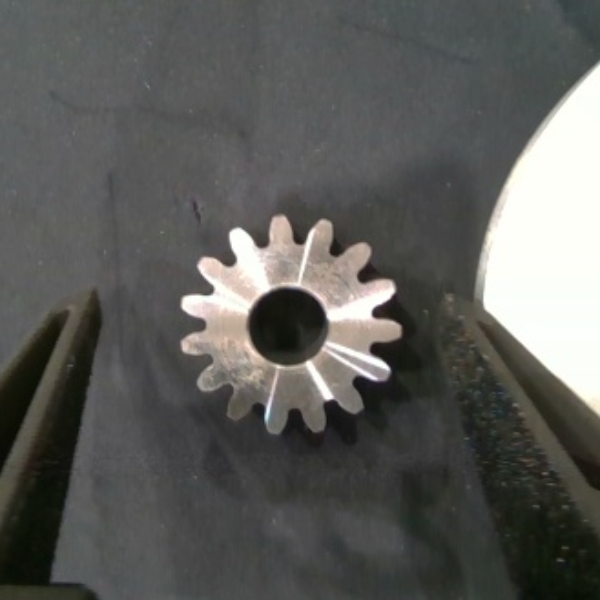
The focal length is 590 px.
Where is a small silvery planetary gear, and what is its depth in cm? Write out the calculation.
Position in the image: (294, 329)
Edges: (206, 321), (401, 329)
Apparent size = √((401 - 206)² + (329 - 321)²) = 195 px
Real size ≈ 3.9 cm
Distance = focal length × real size / apparent size = 590 × 3.9 / 195 = 11.8 cm
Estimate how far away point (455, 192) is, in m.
0.128
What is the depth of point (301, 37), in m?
0.128
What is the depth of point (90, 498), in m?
0.149
